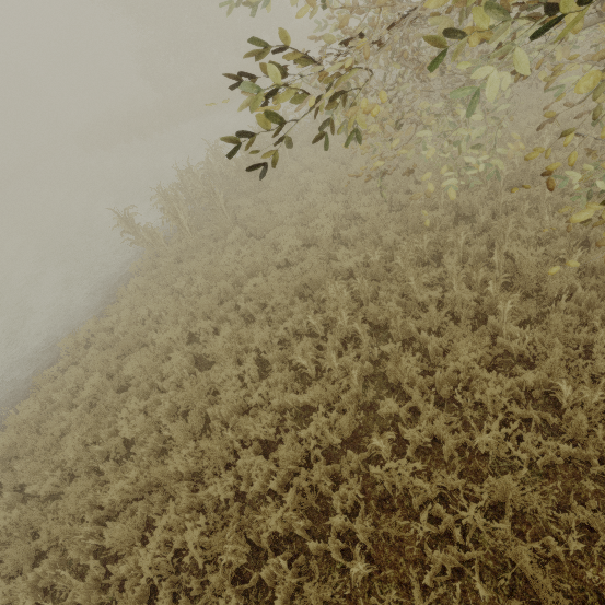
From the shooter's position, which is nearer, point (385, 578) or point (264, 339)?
point (385, 578)

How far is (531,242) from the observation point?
679cm

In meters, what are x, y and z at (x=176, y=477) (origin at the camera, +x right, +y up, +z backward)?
(-2.13, -2.94, -5.89)

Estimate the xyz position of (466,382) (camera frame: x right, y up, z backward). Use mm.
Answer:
(2447, -1186, -5424)

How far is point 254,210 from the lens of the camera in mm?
10409

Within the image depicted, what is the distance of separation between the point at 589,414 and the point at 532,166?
216 inches

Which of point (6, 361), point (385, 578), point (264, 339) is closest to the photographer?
point (385, 578)

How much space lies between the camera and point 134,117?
3009 cm

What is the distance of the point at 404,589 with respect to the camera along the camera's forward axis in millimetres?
4194

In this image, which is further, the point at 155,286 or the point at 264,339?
the point at 155,286

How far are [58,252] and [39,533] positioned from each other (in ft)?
49.9

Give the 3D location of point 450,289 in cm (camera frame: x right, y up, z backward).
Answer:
(265, 25, -647)

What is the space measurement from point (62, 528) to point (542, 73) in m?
9.60

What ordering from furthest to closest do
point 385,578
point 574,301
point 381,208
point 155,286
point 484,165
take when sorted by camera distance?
1. point 155,286
2. point 381,208
3. point 574,301
4. point 484,165
5. point 385,578

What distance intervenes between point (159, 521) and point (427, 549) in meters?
3.73

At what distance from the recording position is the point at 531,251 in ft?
20.5

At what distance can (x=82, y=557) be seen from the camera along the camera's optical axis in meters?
5.57

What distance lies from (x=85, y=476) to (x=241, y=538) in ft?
12.1

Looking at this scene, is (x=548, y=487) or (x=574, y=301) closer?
(x=548, y=487)

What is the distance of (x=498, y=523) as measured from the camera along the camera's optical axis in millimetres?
4316

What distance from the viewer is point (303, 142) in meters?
14.1

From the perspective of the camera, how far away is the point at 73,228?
62.8ft
